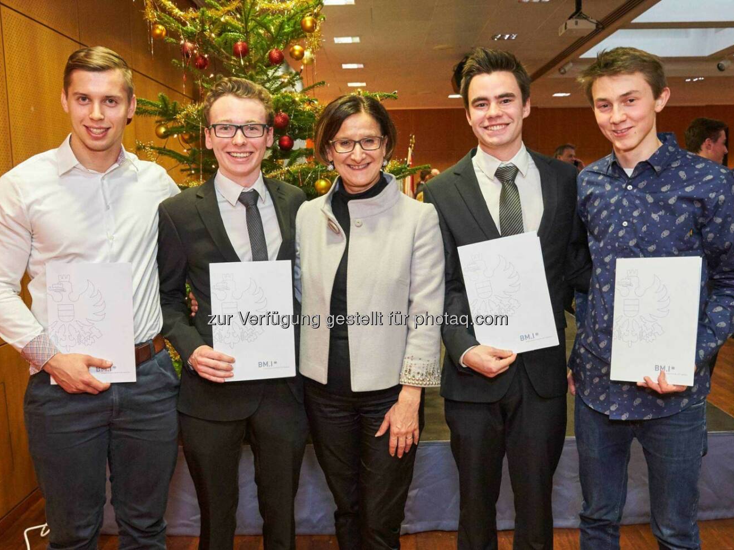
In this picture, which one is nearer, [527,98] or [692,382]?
[692,382]

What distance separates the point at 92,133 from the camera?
5.48 feet

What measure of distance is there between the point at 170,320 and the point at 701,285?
4.94 ft

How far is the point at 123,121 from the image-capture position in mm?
1745

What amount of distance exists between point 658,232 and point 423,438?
1.41 meters

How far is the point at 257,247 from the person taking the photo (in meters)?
1.70

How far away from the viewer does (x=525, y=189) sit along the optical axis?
1735mm

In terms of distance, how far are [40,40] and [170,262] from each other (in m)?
2.14

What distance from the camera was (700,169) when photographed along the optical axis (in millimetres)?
1587

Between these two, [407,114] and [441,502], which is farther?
[407,114]

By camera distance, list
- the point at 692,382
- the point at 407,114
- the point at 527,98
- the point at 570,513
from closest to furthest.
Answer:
the point at 692,382 < the point at 527,98 < the point at 570,513 < the point at 407,114

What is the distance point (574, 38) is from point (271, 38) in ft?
21.3

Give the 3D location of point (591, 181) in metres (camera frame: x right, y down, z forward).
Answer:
(0.66, -0.28, 1.71)

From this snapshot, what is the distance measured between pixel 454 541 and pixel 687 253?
62.1 inches

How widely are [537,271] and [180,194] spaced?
41.9 inches

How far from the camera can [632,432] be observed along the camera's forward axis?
5.57 feet

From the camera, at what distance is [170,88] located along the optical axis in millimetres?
5297

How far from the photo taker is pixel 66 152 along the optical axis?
1702mm

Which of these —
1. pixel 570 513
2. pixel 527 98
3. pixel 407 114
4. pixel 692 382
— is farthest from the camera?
pixel 407 114

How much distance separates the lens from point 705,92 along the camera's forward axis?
1267 centimetres

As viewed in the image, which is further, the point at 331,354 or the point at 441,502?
the point at 441,502

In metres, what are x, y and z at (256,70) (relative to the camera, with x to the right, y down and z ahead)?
(-0.51, -0.95, 2.71)

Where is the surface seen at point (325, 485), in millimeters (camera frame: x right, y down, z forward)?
(-180, 904, 2507)
